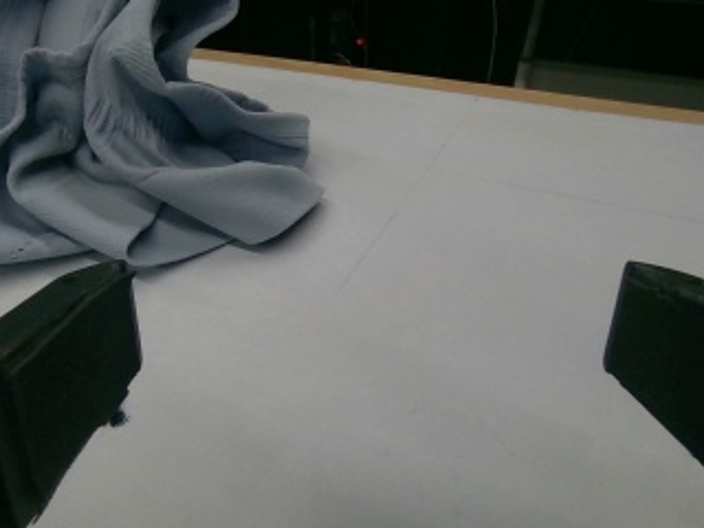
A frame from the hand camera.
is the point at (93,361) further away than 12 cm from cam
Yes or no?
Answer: no
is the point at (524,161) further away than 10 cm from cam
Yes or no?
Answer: yes
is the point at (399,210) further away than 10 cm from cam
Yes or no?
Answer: yes
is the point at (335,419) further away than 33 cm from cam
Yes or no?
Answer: no
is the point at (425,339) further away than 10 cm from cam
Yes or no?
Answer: yes
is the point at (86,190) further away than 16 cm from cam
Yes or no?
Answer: yes
